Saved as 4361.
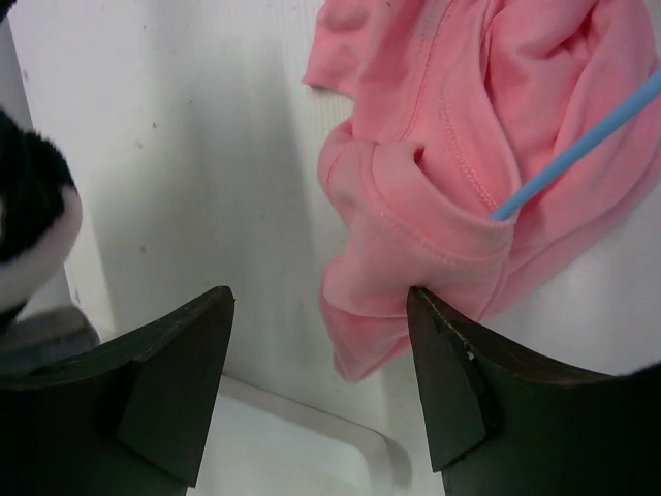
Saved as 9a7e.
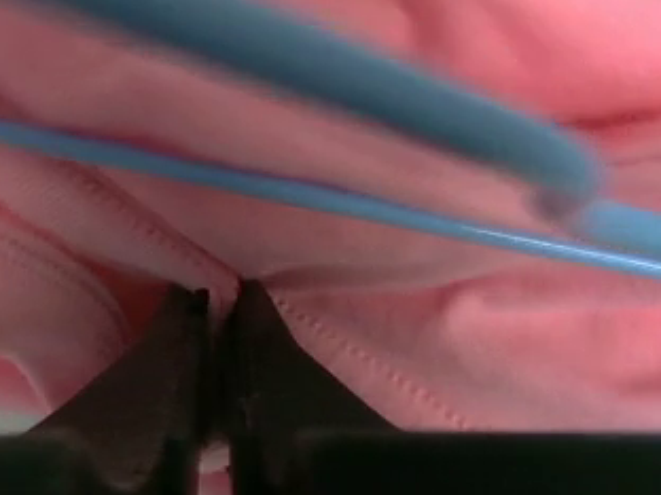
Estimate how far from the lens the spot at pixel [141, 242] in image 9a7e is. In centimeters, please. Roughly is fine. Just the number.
13

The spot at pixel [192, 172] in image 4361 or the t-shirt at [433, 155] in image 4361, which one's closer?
t-shirt at [433, 155] in image 4361

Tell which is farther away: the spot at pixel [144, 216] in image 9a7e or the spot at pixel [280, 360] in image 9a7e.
spot at pixel [144, 216] in image 9a7e

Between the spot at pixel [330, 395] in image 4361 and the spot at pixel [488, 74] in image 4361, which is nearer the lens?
spot at pixel [488, 74] in image 4361

